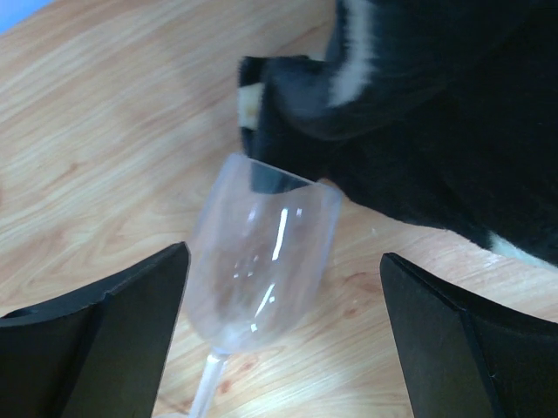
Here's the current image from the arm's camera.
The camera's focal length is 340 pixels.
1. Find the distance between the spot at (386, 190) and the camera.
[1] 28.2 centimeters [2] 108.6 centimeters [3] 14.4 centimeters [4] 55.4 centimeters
[3] 14.4 centimeters
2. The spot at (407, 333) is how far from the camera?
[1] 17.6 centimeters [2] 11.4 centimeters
[2] 11.4 centimeters
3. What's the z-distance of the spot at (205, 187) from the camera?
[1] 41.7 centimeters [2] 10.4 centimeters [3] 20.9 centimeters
[3] 20.9 centimeters
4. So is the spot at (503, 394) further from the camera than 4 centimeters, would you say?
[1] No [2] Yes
[2] Yes
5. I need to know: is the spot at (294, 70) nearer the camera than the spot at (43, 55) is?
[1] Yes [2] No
[1] Yes
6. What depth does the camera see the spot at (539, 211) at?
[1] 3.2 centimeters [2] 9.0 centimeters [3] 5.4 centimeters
[2] 9.0 centimeters
